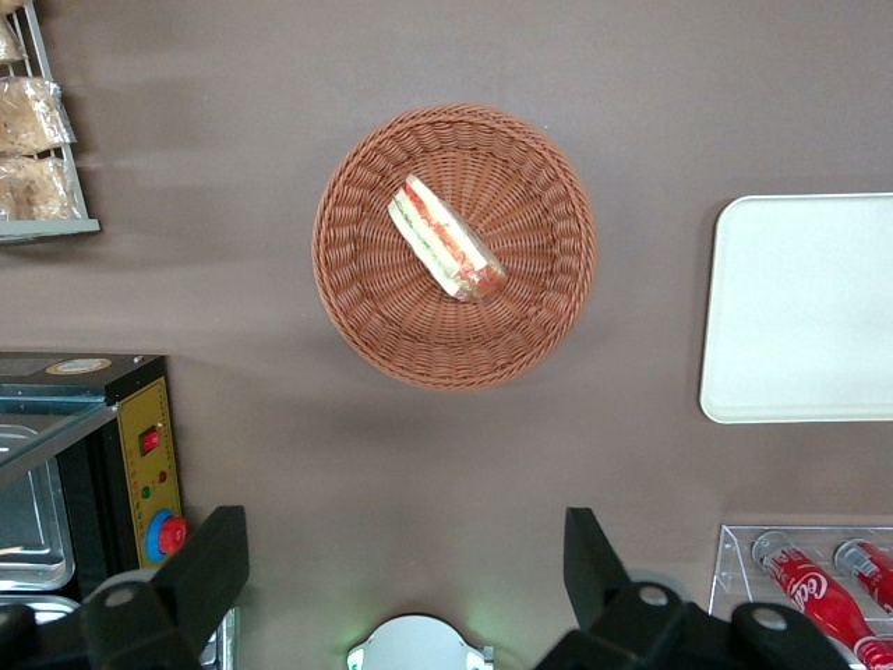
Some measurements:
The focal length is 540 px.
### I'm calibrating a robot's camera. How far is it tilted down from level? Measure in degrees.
76°

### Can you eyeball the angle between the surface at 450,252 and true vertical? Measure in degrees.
49°

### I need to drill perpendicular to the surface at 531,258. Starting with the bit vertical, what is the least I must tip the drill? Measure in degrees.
3°

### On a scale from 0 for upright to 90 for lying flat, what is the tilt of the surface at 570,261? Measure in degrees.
32°

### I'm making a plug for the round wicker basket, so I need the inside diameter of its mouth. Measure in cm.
27.3 cm

